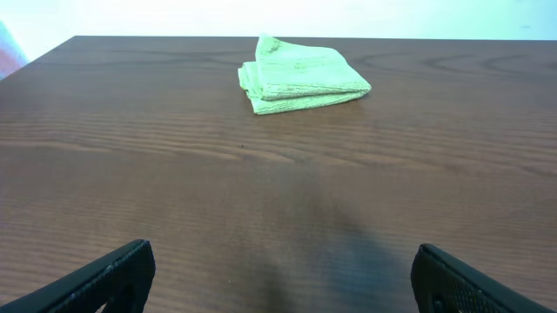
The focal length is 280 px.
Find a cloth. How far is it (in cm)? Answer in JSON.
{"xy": [298, 77], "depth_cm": 37.4}
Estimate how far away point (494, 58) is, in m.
0.47
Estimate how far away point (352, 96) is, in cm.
38.1
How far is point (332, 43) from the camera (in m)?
0.54
